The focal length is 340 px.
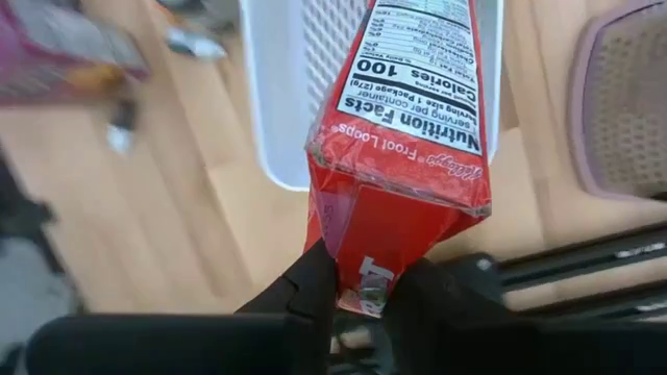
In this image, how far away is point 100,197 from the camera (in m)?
0.340

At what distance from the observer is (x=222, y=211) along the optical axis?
0.330 m

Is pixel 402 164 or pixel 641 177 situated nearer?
pixel 402 164

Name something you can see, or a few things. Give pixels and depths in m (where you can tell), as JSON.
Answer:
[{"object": "red box", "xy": [360, 273], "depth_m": 0.087}, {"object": "white basket", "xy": [279, 99]}]

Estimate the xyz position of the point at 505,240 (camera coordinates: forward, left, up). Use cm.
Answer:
(30.8, -16.0, -4.6)

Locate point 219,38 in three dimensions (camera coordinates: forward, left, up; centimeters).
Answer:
(29.1, 9.7, 13.1)

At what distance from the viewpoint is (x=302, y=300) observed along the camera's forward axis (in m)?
0.064

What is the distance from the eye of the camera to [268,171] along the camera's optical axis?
22.3 centimetres

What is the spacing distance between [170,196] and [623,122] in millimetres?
377

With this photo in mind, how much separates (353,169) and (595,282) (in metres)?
0.338

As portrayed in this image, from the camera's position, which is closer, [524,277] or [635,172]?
[635,172]

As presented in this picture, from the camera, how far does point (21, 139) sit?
333 millimetres

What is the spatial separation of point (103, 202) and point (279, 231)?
184mm

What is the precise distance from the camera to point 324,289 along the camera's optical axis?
71mm

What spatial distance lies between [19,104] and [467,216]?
321 mm

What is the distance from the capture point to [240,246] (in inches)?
13.27

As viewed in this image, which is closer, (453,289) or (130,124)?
(453,289)

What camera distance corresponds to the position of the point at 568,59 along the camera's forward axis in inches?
10.62
